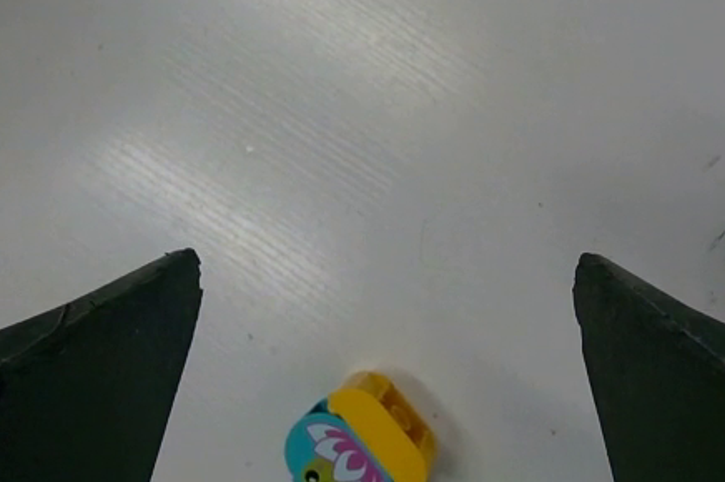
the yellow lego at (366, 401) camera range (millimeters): 307
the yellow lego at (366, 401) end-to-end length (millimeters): 57
